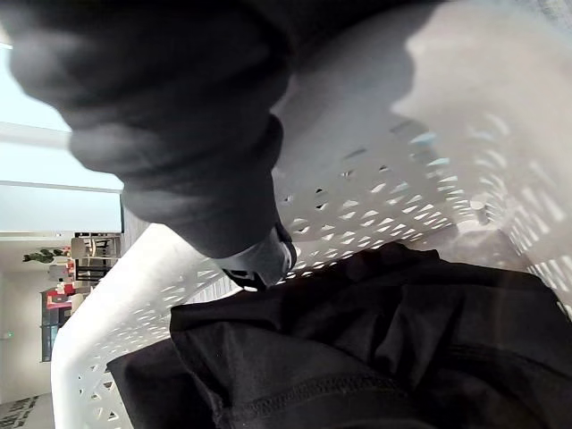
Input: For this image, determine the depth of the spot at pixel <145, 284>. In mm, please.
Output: That's 122 mm.
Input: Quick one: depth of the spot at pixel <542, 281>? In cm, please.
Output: Approximately 12.2 cm.
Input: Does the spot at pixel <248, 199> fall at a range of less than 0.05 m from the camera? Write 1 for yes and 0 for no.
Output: 0
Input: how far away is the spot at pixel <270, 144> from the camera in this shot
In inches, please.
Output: Maybe 2.4 in.
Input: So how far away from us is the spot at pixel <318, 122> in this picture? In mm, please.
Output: The depth is 73 mm.
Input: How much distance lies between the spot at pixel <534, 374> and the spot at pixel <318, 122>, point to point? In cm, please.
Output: That's roughly 12.5 cm.
